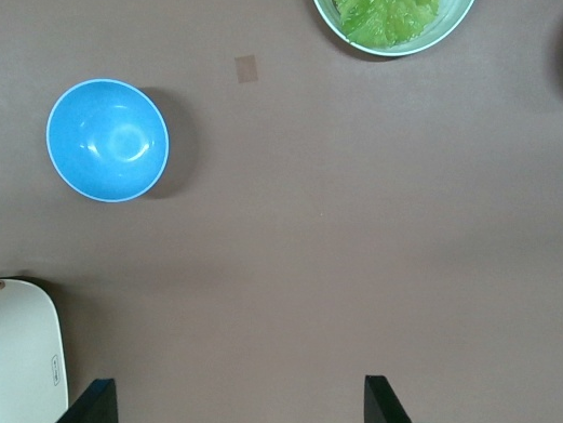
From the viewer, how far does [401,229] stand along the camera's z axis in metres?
0.555

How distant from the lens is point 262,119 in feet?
1.697

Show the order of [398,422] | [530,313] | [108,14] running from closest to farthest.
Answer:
[398,422] → [108,14] → [530,313]

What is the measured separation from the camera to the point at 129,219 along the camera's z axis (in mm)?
533

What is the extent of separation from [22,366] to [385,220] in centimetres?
47.0

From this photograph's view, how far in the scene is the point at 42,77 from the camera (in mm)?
493

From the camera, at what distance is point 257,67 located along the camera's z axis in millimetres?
505

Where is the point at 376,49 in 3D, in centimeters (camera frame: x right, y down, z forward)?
(10.9, -18.6, 49.0)

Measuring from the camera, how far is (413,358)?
23.41 inches

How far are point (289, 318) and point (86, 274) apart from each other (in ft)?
0.911

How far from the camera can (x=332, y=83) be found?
51.3cm

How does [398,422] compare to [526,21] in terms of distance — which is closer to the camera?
[398,422]

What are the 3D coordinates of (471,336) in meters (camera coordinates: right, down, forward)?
(0.269, 0.178, 0.592)

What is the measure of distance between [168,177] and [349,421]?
1.435 feet

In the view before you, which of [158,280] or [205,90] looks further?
[158,280]

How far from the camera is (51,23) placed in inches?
18.96

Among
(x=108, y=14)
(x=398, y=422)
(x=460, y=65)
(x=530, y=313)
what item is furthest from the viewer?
(x=530, y=313)

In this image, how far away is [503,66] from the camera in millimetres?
520

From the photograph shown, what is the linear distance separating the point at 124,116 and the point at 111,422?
420mm

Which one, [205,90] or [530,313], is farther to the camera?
[530,313]

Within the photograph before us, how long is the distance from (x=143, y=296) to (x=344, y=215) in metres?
0.289

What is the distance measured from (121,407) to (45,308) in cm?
18.6

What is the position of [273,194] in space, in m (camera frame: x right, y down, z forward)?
(-0.010, -0.022, 0.536)
